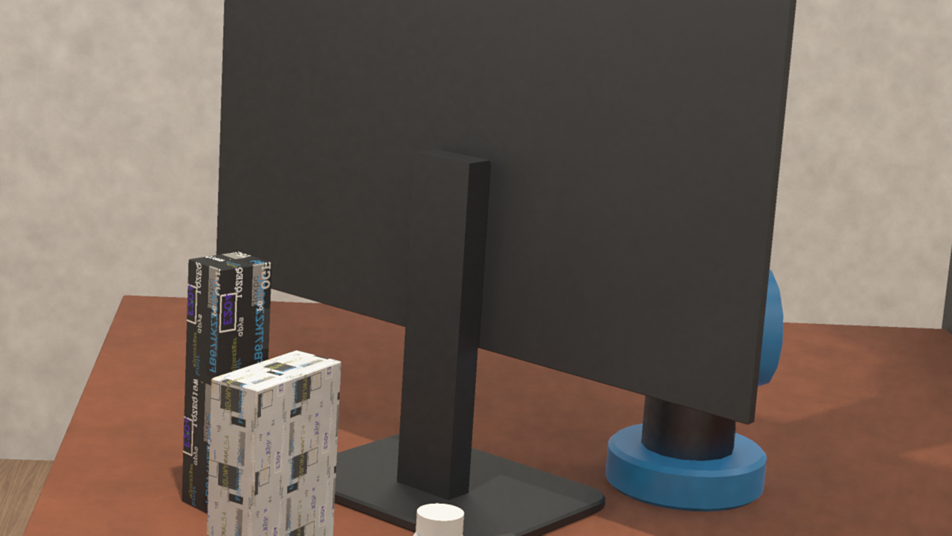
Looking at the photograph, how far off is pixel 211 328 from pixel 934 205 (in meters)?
2.541

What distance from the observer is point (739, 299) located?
1.339 metres

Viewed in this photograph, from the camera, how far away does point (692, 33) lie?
1333 mm

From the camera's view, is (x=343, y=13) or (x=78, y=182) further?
(x=78, y=182)

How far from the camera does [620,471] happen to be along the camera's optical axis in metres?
1.569

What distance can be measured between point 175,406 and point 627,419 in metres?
0.415

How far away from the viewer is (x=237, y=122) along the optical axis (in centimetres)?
163.9

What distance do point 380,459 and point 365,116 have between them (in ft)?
0.939

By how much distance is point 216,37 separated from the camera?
3542 millimetres

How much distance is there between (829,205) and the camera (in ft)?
12.173

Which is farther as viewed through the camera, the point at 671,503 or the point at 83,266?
the point at 83,266

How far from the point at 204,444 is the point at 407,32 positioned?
0.357 meters

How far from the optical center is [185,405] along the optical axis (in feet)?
4.844

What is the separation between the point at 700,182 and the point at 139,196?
2.391m

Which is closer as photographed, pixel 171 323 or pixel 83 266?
pixel 171 323

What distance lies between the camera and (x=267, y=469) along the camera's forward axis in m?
1.236

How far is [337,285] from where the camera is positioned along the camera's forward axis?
1.590 meters

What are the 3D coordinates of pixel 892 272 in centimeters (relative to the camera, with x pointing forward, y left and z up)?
(375.2, -81.7, -0.8)

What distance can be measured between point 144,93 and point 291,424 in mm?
2397

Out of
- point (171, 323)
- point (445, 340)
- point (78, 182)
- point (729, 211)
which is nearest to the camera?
point (729, 211)

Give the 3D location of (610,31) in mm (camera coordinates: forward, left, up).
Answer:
(1378, -97, 170)

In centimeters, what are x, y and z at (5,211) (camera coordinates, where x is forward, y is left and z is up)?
(358.8, 88.4, 10.5)

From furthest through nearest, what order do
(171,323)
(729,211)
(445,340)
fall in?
(171,323)
(445,340)
(729,211)
